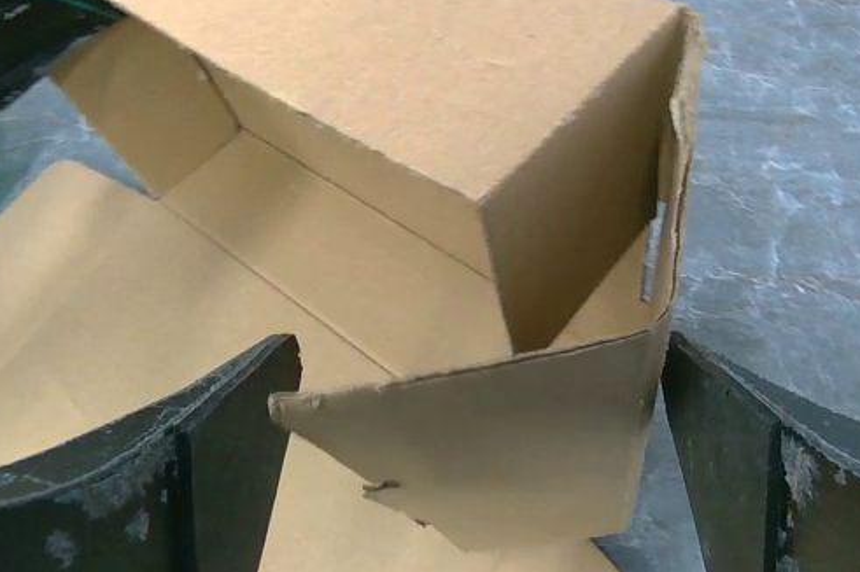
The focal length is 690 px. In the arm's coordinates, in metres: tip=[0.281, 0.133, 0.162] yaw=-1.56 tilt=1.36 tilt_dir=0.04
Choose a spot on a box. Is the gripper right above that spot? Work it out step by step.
Box: pixel (398, 126)
Spot straight below the gripper: (528, 474)
Gap right in the image ≈ -0.006 m
Gap up in the image ≈ 0.022 m
Image right, in the arm's axes = (cos(yaw), sin(yaw)) = (cos(-1.56), sin(-1.56)) = (0.011, -1.000)
Image up, in the arm's axes = (-sin(yaw), cos(yaw)) = (1.000, 0.011)
Move = gap right × image right + gap up × image up = -0.006 × (0.011, -1.000) + 0.022 × (1.000, 0.011) = (0.022, 0.006) m
Target = tip + move = (0.281, 0.133) + (0.022, 0.006) = (0.303, 0.139) m
Length of the move = √(0.022² + 0.006²) = 0.023 m
Lined up (within 0.02 m)? 0.023 ≥ 0.02, so no
